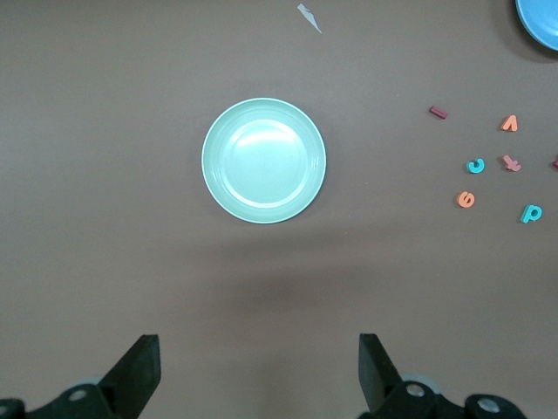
Roughly how far is point (427,390) from point (270,173) in the actual scene? [m] Reply in plain English. I'd say 0.473 m.
How far is point (472,55) from me, looking through this camera? [m] Reply in plain English. About 0.528 m.
Guess how far point (428,289) is from the lens. [m] Reply in plain English. Roughly 0.585 m.
Is point (251,335) or point (340,25) the nearer one? Reply in plain English. Point (340,25) is nearer the lens.
Find the distance between point (427,390) and the camera. [m] Reply in plain English. Close to 0.104 m.
What's the range from the camera to point (270,173)? [m] Reply in plain English. Roughly 0.556 m.
Find the depth of point (51,234). [m] Reply in plain English. Estimated at 0.587 m.
